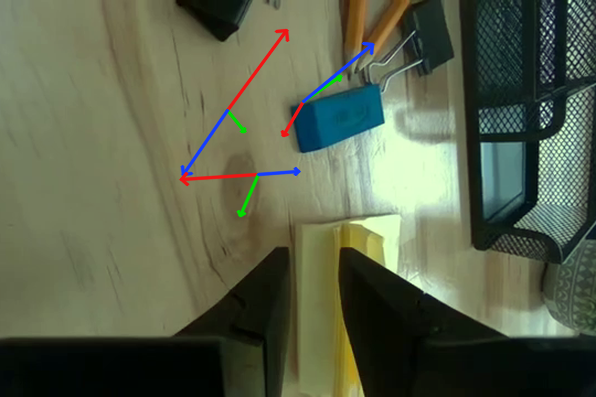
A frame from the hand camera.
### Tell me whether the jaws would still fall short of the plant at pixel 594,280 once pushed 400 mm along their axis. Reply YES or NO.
NO

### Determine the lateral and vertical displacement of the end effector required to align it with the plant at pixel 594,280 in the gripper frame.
265 mm right and 124 mm down

